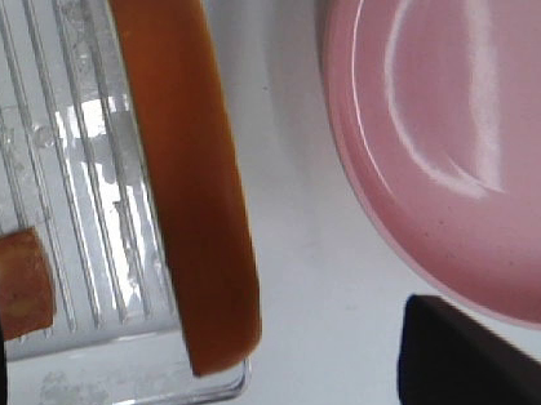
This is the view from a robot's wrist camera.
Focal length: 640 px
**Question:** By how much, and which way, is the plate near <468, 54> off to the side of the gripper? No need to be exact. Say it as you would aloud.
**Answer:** right: one hundred ten millimetres

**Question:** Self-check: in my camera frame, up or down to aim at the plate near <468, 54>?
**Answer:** up

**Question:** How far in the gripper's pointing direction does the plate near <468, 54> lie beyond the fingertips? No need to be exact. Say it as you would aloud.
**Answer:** one hundred fifty-three millimetres

